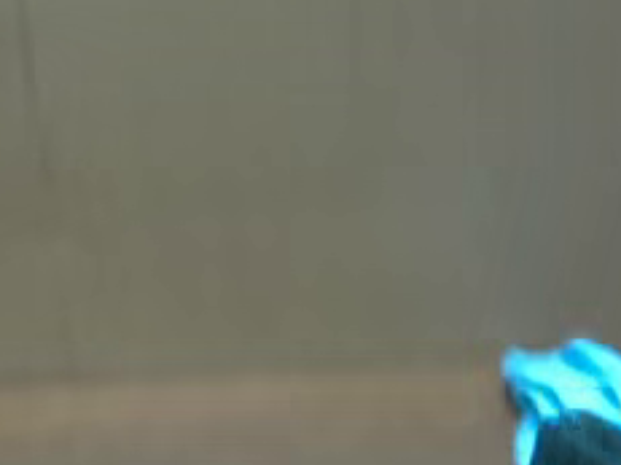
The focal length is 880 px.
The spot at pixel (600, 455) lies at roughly 0.09 metres from the camera.
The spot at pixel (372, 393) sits 0.72 metres from the camera.
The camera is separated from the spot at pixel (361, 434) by 0.68 metres.
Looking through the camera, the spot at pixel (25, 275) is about 0.68 metres away.
